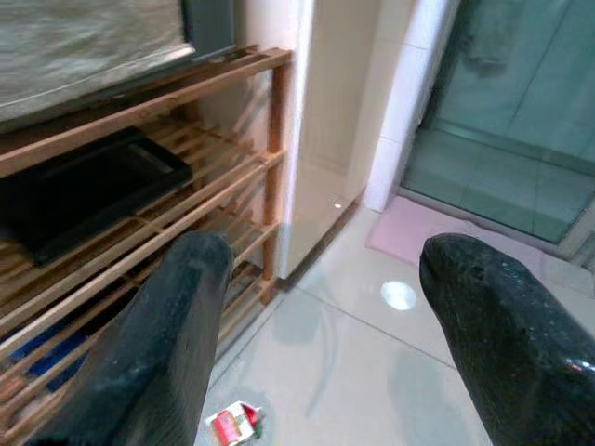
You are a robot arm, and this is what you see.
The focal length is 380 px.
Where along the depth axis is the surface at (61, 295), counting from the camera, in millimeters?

467 millimeters.

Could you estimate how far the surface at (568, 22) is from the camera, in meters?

1.026 meters.

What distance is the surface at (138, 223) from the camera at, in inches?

22.0 inches.

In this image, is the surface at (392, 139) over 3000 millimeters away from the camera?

Nope.

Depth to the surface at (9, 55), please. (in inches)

11.7 inches.

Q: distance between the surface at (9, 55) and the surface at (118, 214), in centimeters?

25.7 centimeters.

